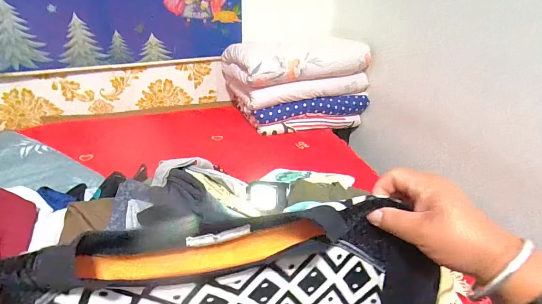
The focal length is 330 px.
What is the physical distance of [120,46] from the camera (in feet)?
5.614

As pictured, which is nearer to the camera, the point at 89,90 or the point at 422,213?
the point at 422,213

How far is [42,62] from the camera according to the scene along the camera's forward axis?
5.329ft

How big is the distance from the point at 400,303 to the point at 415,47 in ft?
5.049

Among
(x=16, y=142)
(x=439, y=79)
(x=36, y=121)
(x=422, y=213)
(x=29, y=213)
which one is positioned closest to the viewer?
(x=422, y=213)

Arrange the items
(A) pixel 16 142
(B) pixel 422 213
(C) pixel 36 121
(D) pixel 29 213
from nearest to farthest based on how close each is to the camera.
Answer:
(B) pixel 422 213 < (D) pixel 29 213 < (A) pixel 16 142 < (C) pixel 36 121

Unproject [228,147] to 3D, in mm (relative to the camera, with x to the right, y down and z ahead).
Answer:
(-208, -25, 1622)

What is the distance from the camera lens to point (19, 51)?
1.556m

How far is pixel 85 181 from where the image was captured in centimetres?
119.8

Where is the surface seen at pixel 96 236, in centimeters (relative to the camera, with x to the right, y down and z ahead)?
(-12.1, 5.9, 22.9)

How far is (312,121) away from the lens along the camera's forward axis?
1.759 metres

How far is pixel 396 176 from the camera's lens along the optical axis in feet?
1.000

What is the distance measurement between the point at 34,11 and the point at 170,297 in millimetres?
1763

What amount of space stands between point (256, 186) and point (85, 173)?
0.737m

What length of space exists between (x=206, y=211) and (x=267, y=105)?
968mm

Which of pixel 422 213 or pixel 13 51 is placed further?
pixel 13 51

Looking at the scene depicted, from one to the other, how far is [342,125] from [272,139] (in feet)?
1.467

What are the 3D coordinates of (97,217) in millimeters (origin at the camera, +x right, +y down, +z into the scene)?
(-467, 178, 890)

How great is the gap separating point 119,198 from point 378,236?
815mm

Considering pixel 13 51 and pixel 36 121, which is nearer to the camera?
pixel 13 51

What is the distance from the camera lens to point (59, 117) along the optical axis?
1.752 m

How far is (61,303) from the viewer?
251 mm

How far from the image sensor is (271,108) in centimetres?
166.1
